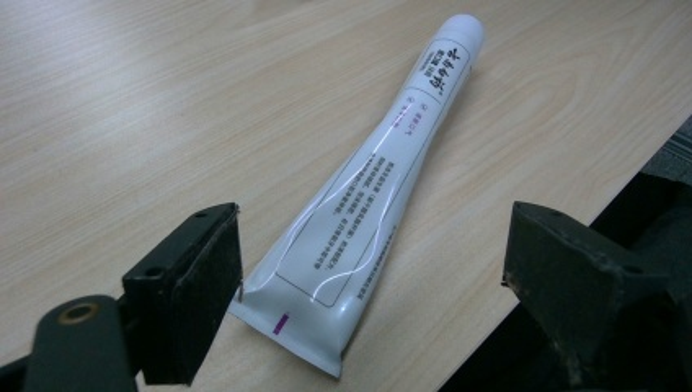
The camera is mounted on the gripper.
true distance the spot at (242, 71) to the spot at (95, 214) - 4.6 inches
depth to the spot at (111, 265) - 5.8 inches
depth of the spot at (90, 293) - 5.5 inches
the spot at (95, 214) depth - 6.3 inches
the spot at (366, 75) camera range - 8.6 inches
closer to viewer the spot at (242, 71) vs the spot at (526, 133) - The spot at (526, 133)
